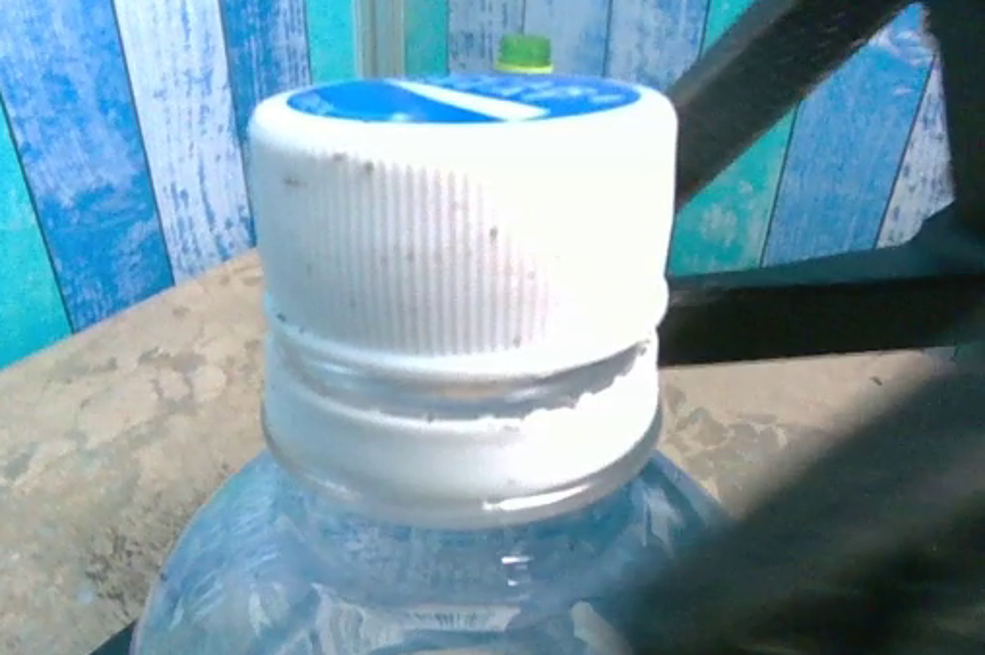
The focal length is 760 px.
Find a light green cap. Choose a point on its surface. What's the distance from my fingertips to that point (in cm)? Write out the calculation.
Where the fingertips would meet: pixel (466, 612), depth ~ 9.5 cm
Light green cap: pixel (524, 53), depth ~ 38.2 cm
Forward = object depth - fingertip depth = 38.2 - 9.5 = 28.7 cm
Right of the fingertips ~ 3.1 cm
Down from the fingertips ~ -18.3 cm
Total distance = sqrt(forward**2 + right**2 + down**2) = sqrt(28.7**2 + 3.1**2 + (-18.3)**2) = 34.2 cm
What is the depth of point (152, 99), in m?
0.572
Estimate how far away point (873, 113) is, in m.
0.554
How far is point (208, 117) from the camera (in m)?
0.620
